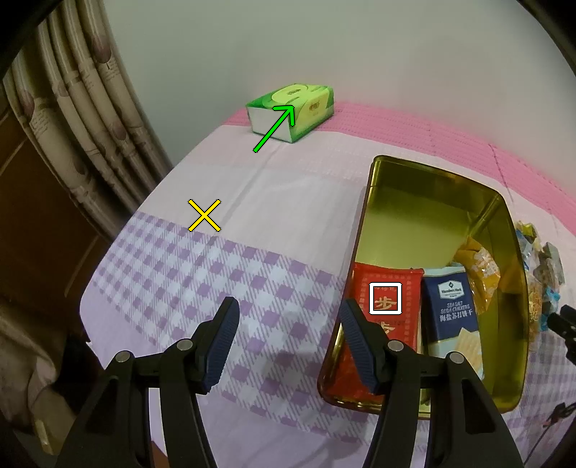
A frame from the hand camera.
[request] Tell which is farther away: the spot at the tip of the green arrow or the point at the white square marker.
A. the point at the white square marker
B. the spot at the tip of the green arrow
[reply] B.
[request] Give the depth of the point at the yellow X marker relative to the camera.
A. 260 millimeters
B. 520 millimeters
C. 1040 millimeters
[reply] A.
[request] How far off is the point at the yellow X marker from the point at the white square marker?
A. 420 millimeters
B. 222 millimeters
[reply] B.
